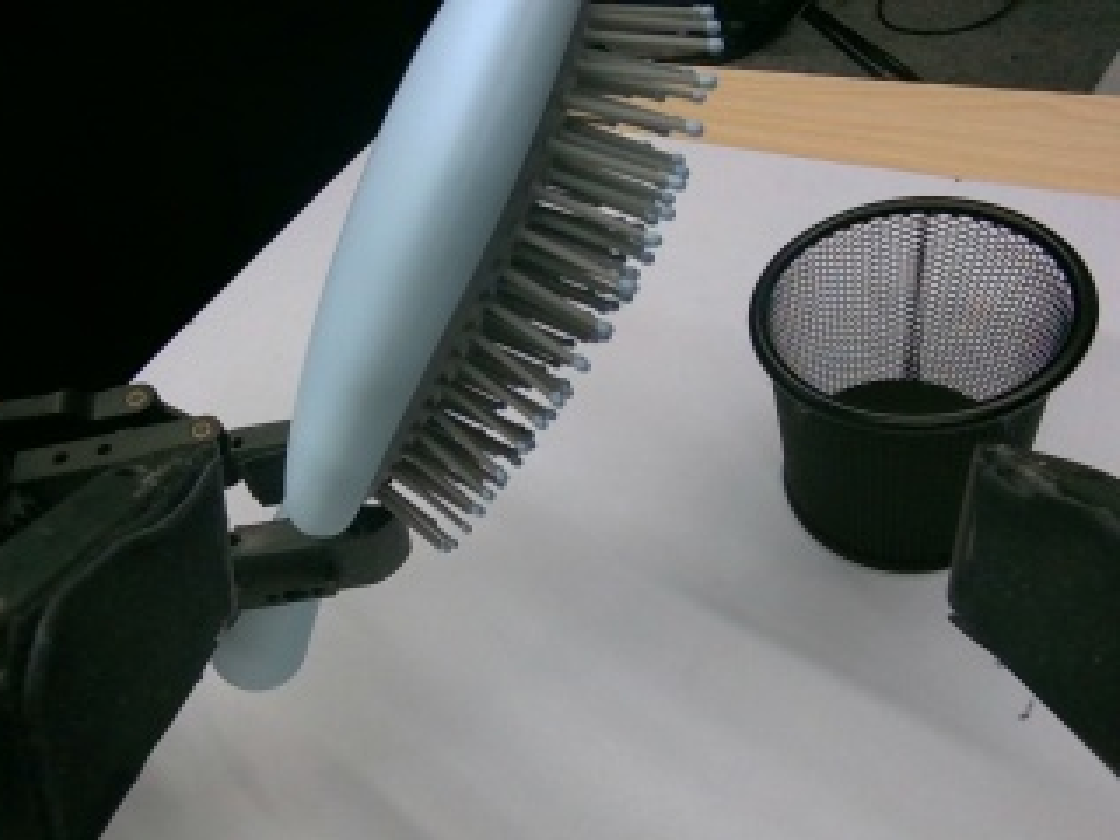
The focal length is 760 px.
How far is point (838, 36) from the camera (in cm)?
148.8
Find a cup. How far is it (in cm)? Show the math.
Position in the image: (925, 302)
Opposite edges: (802, 519), (989, 207)
Size in pixels = √((989 − 802)² + (519 − 207)²) = 364 px
Real size ≈ 12.0 cm
Distance = focal length × real size / size in pixels = 760 × 12.0 / 364 = 25.1 cm
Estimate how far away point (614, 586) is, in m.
0.306
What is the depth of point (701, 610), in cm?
28.8
